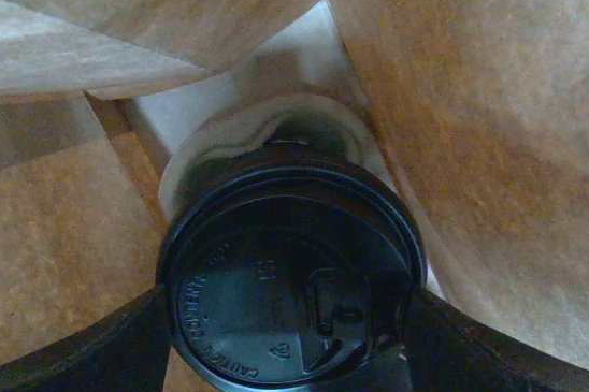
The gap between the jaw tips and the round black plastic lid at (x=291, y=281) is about 1.4 centimeters.
